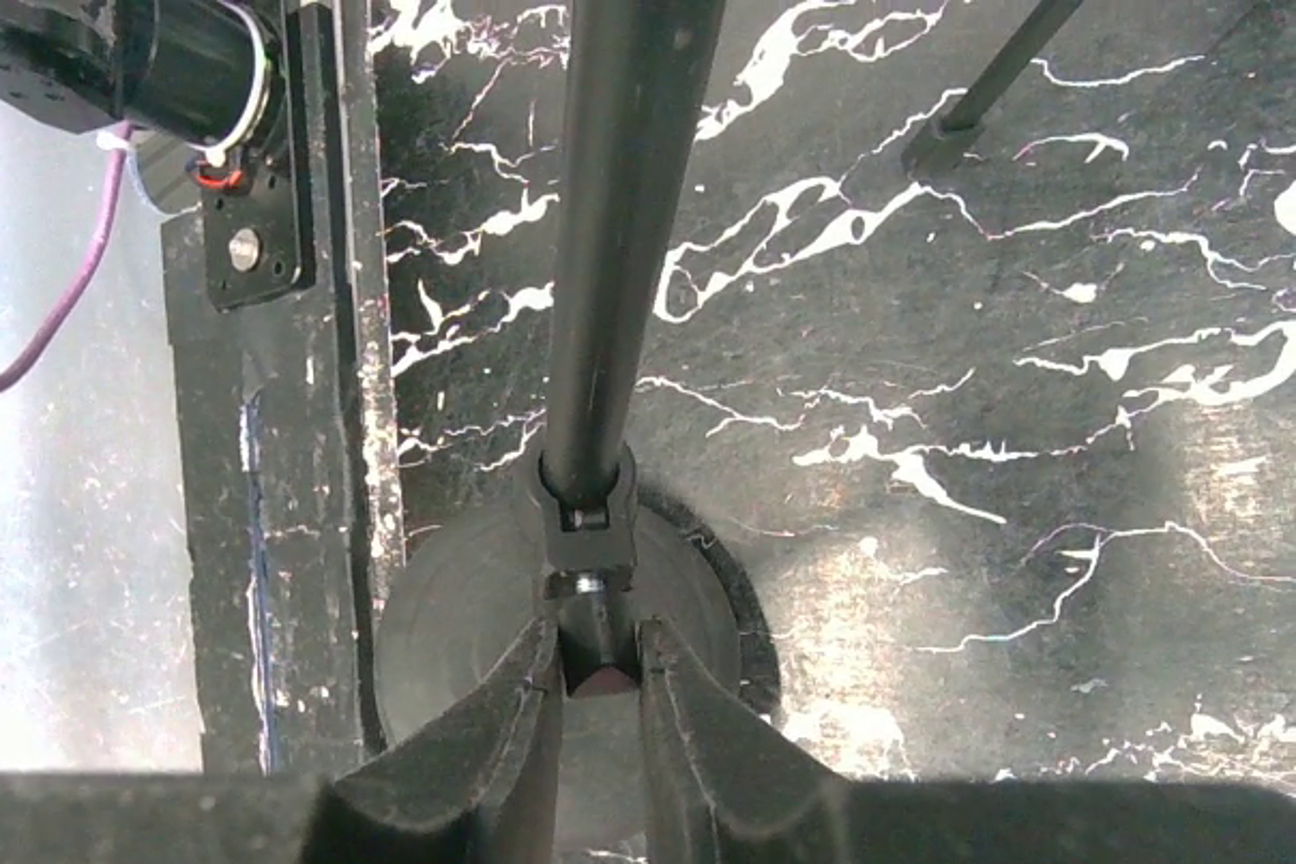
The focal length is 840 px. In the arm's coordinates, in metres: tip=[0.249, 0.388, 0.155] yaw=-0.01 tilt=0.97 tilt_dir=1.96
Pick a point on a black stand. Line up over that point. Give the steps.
Black stand: at (936, 151)
Where the gripper would land: (820, 585)
Gap right in the image ≈ 0.037 m
Gap up in the image ≈ 0.127 m
Image right, in the arm's axes = (cos(yaw), sin(yaw)) = (cos(-0.01), sin(-0.01)) = (1.000, -0.010)
Image up, in the arm's axes = (-sin(yaw), cos(yaw)) = (0.010, 1.000)
Move = gap right × image right + gap up × image up = 0.037 × (1.000, -0.010) + 0.127 × (0.010, 1.000) = (0.038, 0.127) m
Target = tip + move = (0.249, 0.388) + (0.038, 0.127) = (0.287, 0.515) m
Length of the move = √(0.038² + 0.127²) = 0.133 m
Lined up before the move (within 0.02 m)? 0.133 ≥ 0.02, so no
